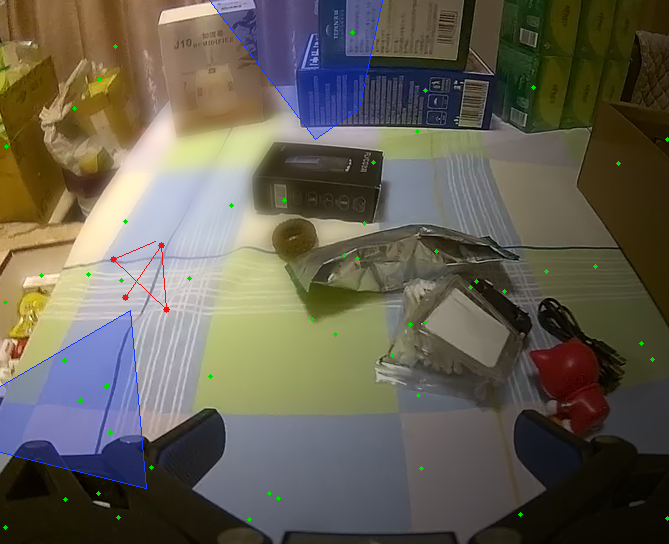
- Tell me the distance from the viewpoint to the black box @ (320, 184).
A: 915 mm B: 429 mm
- B
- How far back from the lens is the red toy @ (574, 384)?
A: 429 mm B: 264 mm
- B
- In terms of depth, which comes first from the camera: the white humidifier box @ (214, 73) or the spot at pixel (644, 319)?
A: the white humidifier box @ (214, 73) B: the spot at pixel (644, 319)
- B
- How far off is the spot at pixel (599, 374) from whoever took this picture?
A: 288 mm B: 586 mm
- A
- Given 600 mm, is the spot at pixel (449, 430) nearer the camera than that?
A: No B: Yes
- B
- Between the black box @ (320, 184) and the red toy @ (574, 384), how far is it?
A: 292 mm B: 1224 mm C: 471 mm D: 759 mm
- A
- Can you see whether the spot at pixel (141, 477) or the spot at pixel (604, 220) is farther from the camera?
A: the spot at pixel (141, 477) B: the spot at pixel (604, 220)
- B
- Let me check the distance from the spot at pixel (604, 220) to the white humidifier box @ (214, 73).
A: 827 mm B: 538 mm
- B
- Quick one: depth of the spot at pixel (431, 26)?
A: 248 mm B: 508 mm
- B
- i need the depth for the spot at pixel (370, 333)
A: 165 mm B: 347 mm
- B
